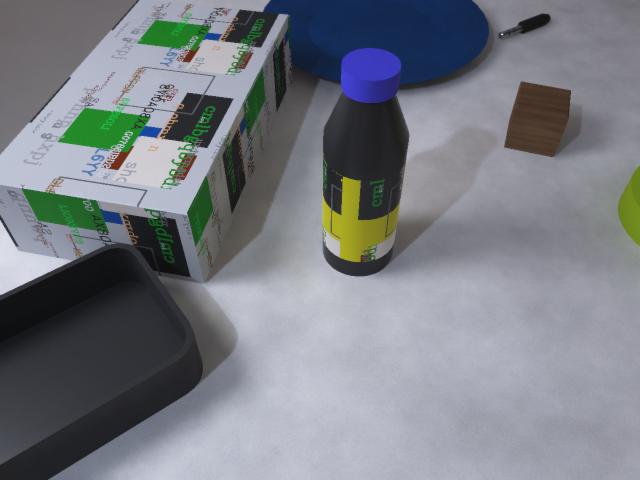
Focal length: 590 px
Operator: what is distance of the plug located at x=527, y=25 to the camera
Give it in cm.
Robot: 58.3
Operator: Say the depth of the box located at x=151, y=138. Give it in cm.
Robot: 37.6
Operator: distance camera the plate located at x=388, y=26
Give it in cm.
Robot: 59.3
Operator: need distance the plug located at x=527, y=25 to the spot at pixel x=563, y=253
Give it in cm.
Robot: 29.1
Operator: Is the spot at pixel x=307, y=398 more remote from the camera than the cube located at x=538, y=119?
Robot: nope
